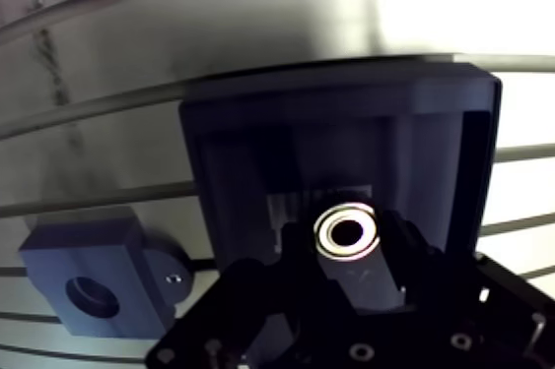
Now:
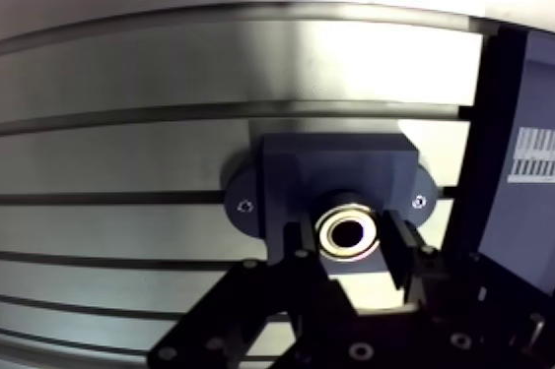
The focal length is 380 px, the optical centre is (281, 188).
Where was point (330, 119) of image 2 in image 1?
[72, 212]
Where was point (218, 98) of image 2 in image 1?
out of view
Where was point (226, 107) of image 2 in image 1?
[11, 206]
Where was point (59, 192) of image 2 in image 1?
out of view
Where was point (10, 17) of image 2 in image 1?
out of view
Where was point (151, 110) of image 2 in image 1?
out of view
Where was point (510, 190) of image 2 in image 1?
hidden
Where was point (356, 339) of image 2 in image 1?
on the gripper
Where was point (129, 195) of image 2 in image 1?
out of view
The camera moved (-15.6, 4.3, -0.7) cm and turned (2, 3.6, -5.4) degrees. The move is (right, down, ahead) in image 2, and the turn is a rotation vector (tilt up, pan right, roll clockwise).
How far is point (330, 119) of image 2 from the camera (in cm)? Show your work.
In image 1: (72, 212)
Lens distortion: too large to triangulate
Depth ≈ 19.0 cm
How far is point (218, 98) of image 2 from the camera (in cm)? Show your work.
In image 1: out of view, so can't triangulate
Depth ≈ 18.3 cm
